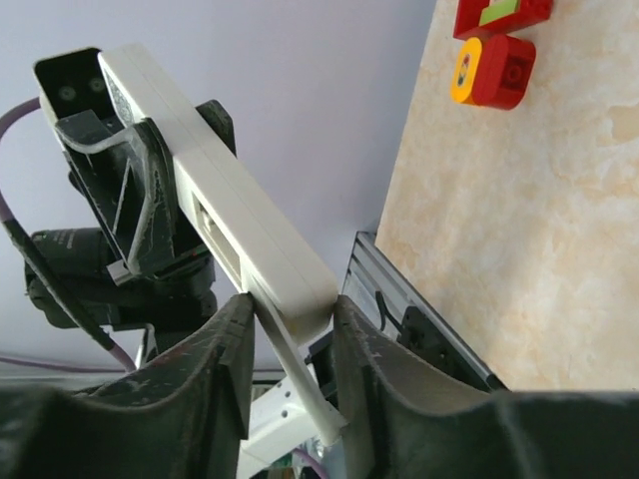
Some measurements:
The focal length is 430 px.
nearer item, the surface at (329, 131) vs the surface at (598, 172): surface at (598, 172)
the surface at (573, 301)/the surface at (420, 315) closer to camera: surface at (573, 301)
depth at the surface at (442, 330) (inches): 19.5
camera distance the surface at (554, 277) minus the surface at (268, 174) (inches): -11.6
